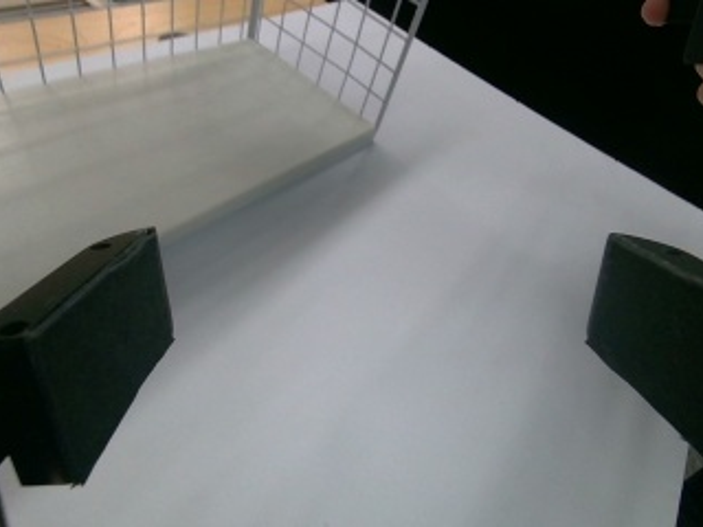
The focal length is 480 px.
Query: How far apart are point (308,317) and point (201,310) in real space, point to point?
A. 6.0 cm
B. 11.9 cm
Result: A.
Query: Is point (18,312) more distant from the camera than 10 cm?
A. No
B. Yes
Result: A.
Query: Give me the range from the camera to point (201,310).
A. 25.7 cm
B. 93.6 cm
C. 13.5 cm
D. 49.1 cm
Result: A.
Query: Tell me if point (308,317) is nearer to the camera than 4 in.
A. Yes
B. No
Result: B.
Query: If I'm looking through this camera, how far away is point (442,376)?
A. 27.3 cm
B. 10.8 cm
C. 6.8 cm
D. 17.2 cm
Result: A.
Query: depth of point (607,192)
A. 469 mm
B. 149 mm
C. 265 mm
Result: A.
